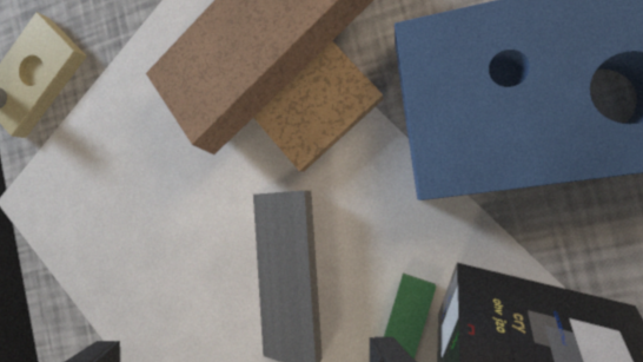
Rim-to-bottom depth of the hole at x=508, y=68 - 2.2 centimeters
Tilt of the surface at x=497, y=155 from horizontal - 0°
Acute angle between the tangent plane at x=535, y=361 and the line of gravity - 31°
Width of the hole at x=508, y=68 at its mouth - 2.2 centimeters
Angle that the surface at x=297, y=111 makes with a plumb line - 90°
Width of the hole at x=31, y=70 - 2.6 centimeters
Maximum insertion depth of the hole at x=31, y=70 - 0.6 centimeters
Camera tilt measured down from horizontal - 79°
